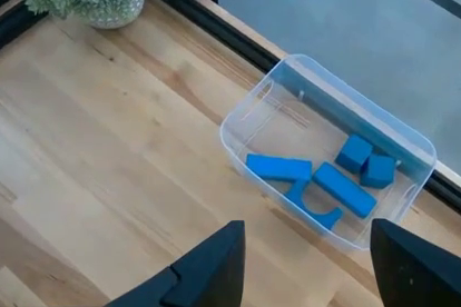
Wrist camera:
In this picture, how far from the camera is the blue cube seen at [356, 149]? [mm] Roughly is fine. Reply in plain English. The camera is 422 mm from the blue cube seen at [356, 149].
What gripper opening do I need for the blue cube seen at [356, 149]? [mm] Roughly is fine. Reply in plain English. About 31 mm.
